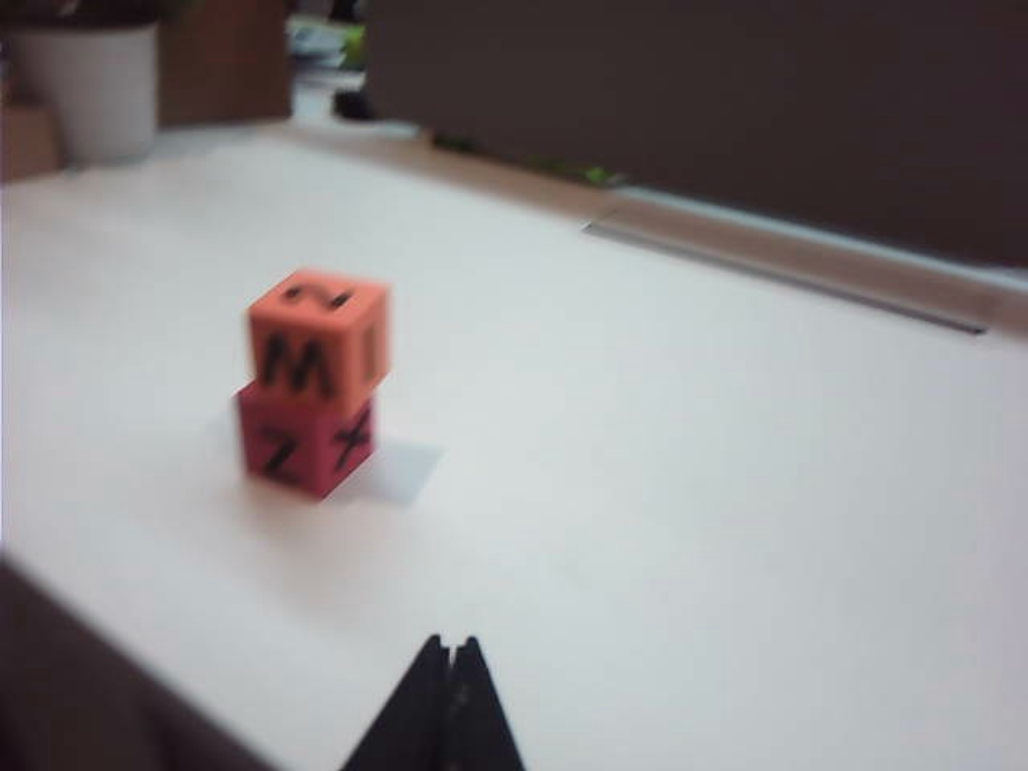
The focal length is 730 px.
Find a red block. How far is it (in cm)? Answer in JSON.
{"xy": [297, 445], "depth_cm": 36.7}
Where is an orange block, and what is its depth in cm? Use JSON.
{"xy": [318, 328], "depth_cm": 33.4}
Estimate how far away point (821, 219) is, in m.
0.74
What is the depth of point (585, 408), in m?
0.47
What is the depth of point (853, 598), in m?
0.35
